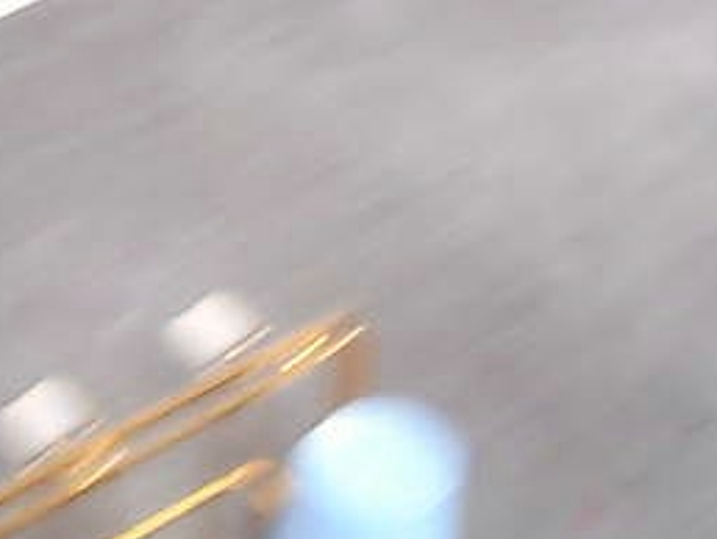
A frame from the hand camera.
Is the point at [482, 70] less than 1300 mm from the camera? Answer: Yep.
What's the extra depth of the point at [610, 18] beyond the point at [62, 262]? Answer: 191 mm.
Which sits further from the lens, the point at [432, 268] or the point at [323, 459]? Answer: The point at [432, 268].
